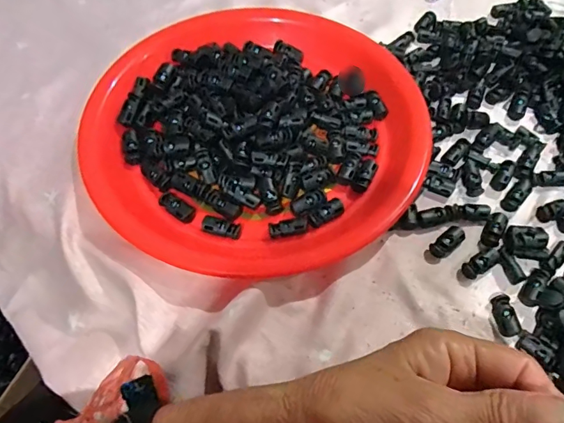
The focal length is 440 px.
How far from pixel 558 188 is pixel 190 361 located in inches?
12.14

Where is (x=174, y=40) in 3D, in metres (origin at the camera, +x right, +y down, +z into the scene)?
(-0.090, -0.145, 0.396)

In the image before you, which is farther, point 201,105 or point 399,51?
point 399,51

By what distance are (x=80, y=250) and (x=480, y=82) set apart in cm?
36.1

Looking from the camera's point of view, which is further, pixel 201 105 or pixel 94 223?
pixel 201 105

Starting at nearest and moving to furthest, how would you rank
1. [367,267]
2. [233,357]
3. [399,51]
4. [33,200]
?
[233,357] < [367,267] < [33,200] < [399,51]

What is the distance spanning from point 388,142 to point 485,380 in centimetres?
20.4

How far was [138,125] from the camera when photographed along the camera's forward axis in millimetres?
359

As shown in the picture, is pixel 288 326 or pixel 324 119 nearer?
pixel 288 326

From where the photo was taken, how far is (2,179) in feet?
1.144

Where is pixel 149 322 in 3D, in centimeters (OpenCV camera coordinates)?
(-8.5, 7.3, 28.6)

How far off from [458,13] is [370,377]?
0.411 m

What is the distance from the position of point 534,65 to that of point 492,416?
0.330 metres

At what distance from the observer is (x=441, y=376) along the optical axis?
0.198 m

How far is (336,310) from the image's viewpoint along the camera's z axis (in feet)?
0.941

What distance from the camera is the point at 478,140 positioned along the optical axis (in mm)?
354

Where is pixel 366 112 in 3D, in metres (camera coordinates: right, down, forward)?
(0.072, -0.082, 0.366)

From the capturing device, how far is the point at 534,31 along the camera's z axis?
1.291 ft

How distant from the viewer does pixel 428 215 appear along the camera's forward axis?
0.318 m

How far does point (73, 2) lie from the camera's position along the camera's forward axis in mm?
446

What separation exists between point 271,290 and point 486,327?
5.82 inches

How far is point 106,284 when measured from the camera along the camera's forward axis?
0.313 m

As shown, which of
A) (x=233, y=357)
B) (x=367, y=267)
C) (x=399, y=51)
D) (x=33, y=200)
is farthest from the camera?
(x=399, y=51)
